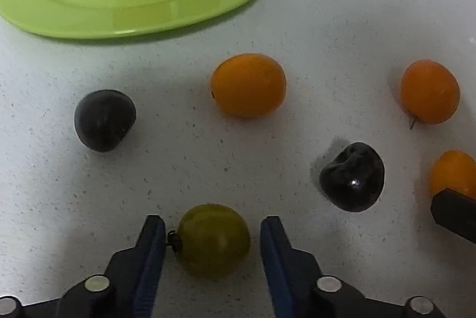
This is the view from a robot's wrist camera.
Trimming the picture strip by strip from its bottom, does the green fruit near x=211, y=240 survive longer than the dark wrinkled fruit near x=105, y=113? -> no
In a mirror-image copy of this photo, is the green fruit near x=211, y=240 to the left or right of the dark wrinkled fruit near x=105, y=113? -> left
To bring the green fruit near x=211, y=240 horizontally closer to the dark wrinkled fruit near x=105, y=113, is moving it rightward in the image the wrong way? -> yes
